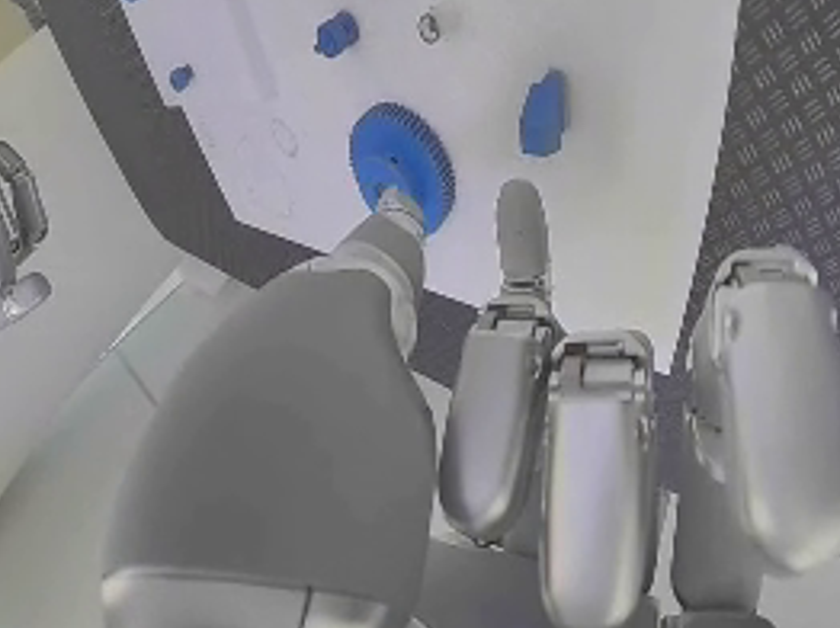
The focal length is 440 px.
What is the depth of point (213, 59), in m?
0.23
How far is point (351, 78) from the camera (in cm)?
19.5
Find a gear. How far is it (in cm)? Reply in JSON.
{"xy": [395, 145], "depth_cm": 18.5}
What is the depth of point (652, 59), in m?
0.12
